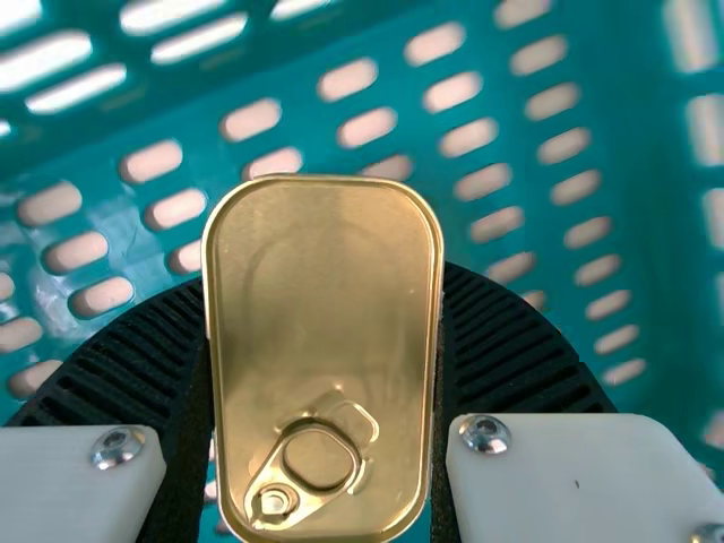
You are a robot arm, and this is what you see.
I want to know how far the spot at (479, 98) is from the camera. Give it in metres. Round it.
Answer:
0.17 m.
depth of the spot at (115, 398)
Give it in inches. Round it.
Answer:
Depth: 3 in.
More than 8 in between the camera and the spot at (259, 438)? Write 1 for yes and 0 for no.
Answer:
0
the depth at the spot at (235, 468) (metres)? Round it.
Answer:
0.10 m or so.
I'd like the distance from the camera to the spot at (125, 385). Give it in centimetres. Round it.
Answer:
It's about 8 cm away.
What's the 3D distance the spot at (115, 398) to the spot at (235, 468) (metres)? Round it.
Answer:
Estimated: 0.04 m.
